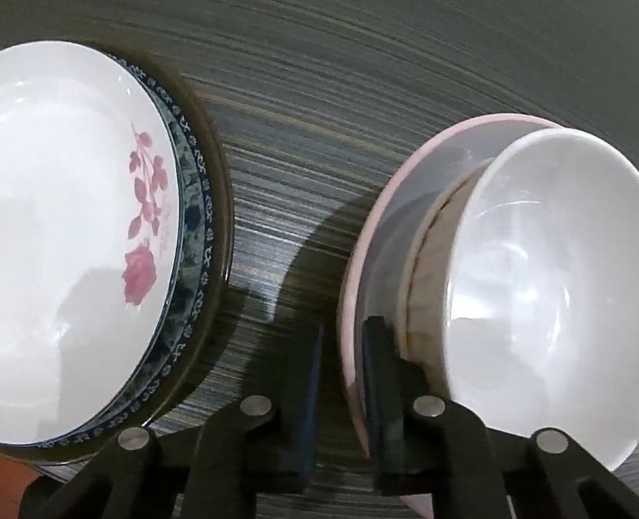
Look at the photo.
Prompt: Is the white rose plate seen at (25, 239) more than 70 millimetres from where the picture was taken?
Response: Yes

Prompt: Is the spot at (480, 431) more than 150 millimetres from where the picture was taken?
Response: No

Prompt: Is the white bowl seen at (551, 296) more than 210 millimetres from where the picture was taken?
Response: No

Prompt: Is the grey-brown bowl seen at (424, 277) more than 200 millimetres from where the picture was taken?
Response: No

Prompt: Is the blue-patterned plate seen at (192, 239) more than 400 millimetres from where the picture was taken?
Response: No

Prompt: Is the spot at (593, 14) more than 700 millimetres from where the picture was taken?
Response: No

